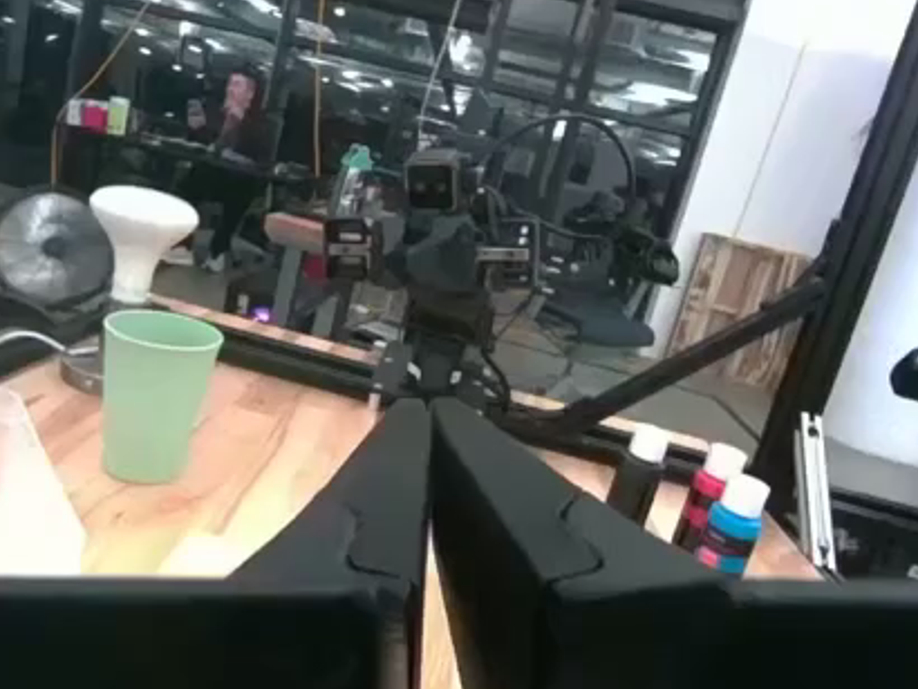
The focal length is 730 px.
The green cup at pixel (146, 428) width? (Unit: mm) 67 mm
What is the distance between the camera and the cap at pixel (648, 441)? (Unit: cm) 57.8 cm
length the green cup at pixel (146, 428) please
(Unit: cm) 12.4 cm
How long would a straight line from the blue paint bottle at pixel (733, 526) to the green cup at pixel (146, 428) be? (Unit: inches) 16.3 in
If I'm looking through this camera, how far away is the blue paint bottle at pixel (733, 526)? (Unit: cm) 50.5 cm
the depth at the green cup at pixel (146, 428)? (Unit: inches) 19.5 in
